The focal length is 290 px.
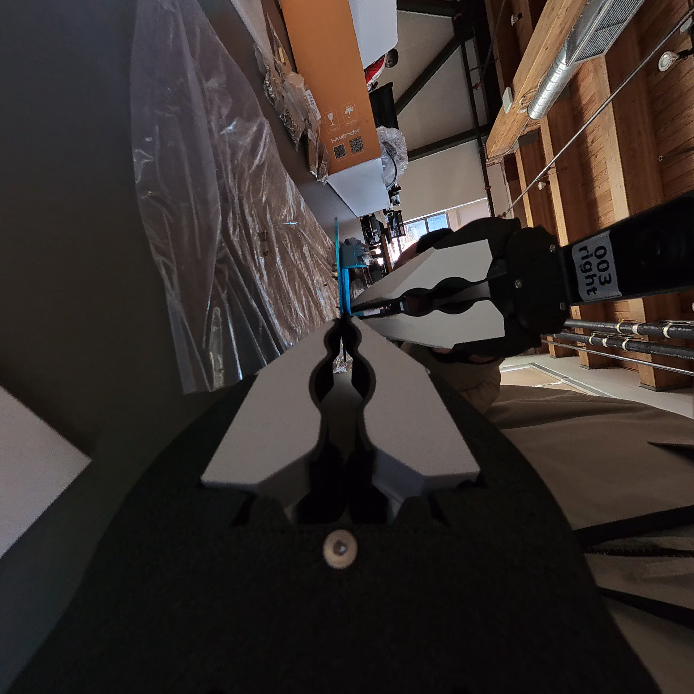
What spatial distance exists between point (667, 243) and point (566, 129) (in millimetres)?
5596

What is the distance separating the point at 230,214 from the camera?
0.16 metres

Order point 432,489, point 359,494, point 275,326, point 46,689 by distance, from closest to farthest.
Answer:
point 46,689, point 432,489, point 275,326, point 359,494

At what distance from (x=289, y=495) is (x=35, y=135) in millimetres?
114

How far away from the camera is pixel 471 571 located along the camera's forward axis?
47 millimetres

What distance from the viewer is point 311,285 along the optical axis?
0.27 meters

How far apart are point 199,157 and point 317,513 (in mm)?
212

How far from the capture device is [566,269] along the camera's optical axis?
20.2cm

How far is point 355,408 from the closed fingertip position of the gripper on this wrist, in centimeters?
20.6

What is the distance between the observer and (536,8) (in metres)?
3.87

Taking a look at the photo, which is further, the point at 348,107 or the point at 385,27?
the point at 385,27

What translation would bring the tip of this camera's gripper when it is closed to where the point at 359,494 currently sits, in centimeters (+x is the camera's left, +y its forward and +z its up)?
(-1.1, 10.5, -14.5)

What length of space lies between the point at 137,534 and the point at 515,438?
0.34 metres

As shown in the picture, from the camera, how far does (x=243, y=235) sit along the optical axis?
17.0 cm

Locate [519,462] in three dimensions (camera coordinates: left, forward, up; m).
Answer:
(-0.041, 0.069, -0.027)

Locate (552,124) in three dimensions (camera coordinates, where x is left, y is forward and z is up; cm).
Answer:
(-283.3, 400.8, 305.7)

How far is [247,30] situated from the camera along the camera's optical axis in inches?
9.62

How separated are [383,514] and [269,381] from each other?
21.1 centimetres

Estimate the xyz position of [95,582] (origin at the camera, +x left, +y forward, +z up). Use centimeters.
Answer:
(4.2, 4.9, -3.9)

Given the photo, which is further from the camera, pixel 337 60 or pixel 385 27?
pixel 385 27

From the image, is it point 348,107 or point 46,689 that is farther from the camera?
point 348,107

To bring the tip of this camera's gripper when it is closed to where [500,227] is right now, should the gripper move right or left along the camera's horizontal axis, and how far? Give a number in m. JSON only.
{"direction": "right", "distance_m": 0.099}

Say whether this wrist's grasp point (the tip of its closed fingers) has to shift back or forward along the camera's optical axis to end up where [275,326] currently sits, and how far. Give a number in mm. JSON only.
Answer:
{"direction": "forward", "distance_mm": 33}

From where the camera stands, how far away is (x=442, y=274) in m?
0.17

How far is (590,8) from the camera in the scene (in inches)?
96.07

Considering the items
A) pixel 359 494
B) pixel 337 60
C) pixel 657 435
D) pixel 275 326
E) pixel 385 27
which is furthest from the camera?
pixel 385 27

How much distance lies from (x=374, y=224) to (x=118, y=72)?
4.50m
